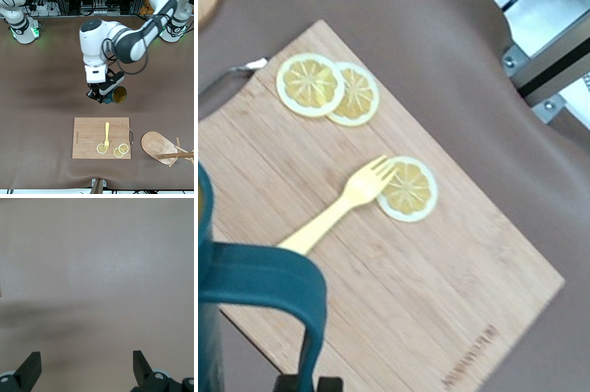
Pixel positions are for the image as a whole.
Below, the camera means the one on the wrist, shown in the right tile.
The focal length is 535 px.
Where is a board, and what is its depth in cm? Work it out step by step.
Position in the image: (450, 290)
Edge pixels: (225, 102), (484, 381)
Size in the image = sqrt((484 - 225)^2 + (381 - 102)^2) = 381 px
Real size: about 32.4 cm
Distance from the camera = focal length * real size / size in the image = 535 * 32.4 / 381 = 45.5 cm
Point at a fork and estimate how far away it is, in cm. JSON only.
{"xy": [342, 209], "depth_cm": 44.8}
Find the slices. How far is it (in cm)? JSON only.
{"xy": [313, 83], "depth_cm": 46.0}
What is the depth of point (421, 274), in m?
0.46
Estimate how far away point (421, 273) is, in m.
0.46
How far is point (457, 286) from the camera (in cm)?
46.9
